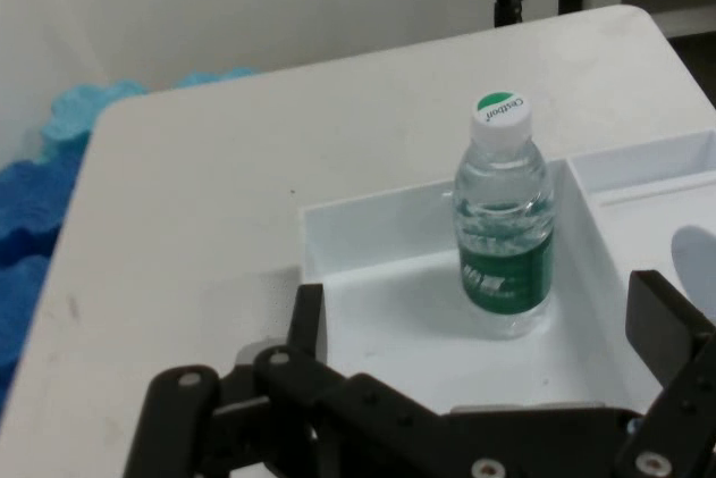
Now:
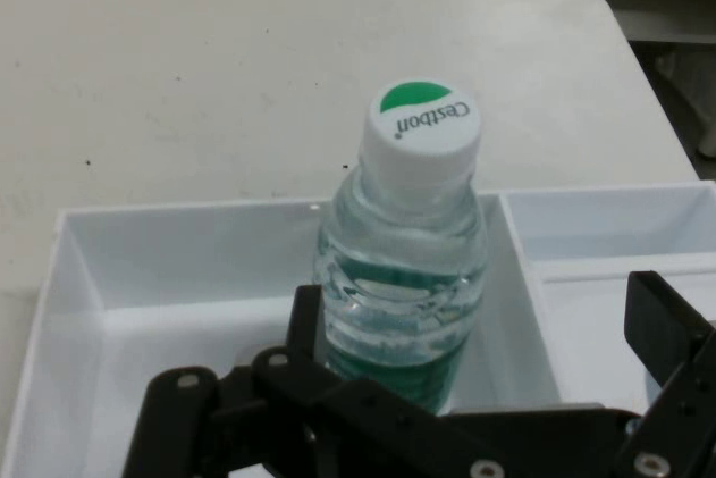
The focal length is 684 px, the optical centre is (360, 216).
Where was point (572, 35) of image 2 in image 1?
[622, 44]
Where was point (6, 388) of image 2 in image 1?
[281, 322]
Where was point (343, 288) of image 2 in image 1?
[472, 213]
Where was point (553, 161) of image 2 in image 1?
[615, 137]
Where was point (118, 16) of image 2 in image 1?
[290, 95]
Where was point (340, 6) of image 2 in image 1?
[441, 57]
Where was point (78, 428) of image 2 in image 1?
[330, 333]
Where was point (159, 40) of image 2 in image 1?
[320, 106]
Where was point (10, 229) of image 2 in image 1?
[259, 237]
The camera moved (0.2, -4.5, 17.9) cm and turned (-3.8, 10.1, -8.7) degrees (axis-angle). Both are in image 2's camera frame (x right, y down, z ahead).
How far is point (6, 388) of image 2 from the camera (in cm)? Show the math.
In image 1: (281, 322)
Lens distortion: small
With the camera's turn undone = (281, 322) rotated by (3.8, -10.1, 8.7) degrees = (144, 256)
Shift in x = 144 − 6 = 138 px
Pixels from centre = 144 − 360 = -216 px
Depth = (focal length × move right − pixels from centre × move ahead) / shift = (684 × 0.2 − (-216) × 17.9) / 138 = (136.8 − (-3866.4)) / 138 = 4003.2 / 138 = 29.0 cm
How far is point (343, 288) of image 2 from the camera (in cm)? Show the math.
In image 1: (472, 213)
Lens distortion: small
With the camera's turn undone = (472, 213) rotated by (3.8, -10.1, 8.7) degrees = (354, 176)
Shift in y = 176 − 288 = -112 px
Pixels from centre = 176 − 216 = -40 px
Depth = (focal length × move down − pixels from centre × move ahead) / shift = (684 × (-4.5) − (-40) × 17.9) / (-112) = (-3078 − (-716)) / (-112) = -2362 / (-112) = 21.1 cm
